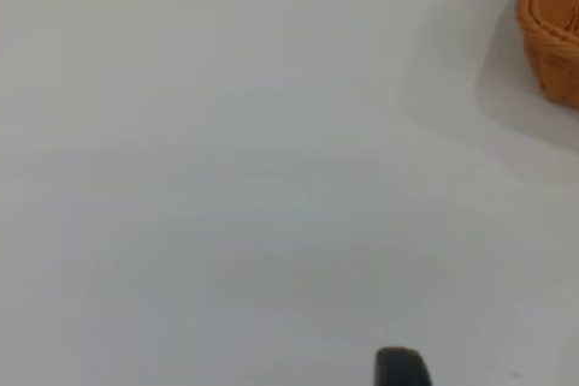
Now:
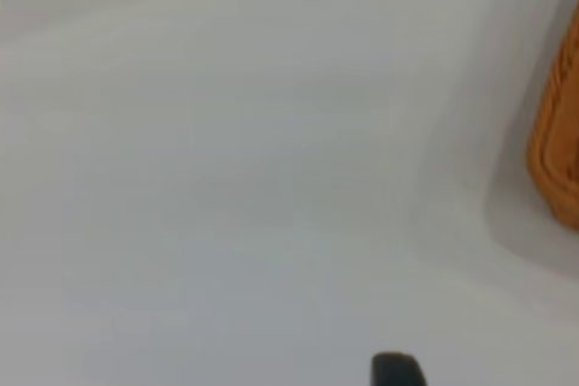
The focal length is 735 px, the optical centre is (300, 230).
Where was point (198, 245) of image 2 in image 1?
[197, 123]
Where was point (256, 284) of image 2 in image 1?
[255, 156]
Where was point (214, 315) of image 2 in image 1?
[213, 184]
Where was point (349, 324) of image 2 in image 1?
[346, 190]
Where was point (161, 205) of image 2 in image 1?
[162, 88]
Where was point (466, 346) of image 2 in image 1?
[461, 208]
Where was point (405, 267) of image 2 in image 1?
[400, 140]
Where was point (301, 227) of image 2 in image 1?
[298, 107]
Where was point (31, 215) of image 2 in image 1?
[34, 99]
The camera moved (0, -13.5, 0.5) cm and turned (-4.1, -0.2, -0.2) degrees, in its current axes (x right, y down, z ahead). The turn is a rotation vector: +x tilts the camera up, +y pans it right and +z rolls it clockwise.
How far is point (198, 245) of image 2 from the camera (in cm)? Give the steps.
Match in image 1: (197, 123)
Lens distortion: small
Corrected for the turn = (197, 123) rotated by (4.1, 0.2, 0.2) degrees = (199, 68)
Disparity in y = 68 - 245 = -177 px
Pixels from centre = 68 - 230 = -162 px
Depth = (focal length * move down - pixels from centre * move ahead) / disparity = (735 * (-13.5) - (-162) * 0.5) / (-177) = (-9922.5 - (-81)) / (-177) = -9841.5 / (-177) = 55.6 cm
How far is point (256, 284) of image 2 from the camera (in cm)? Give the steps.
Match in image 1: (255, 156)
Lens distortion: small
Corrected for the turn = (255, 156) rotated by (4.1, 0.2, 0.2) degrees = (257, 102)
Disparity in y = 102 - 284 = -182 px
Pixels from centre = 102 - 230 = -128 px
Depth = (focal length * move down - pixels from centre * move ahead) / disparity = (735 * (-13.5) - (-128) * 0.5) / (-182) = (-9922.5 - (-64)) / (-182) = -9858.5 / (-182) = 54.2 cm
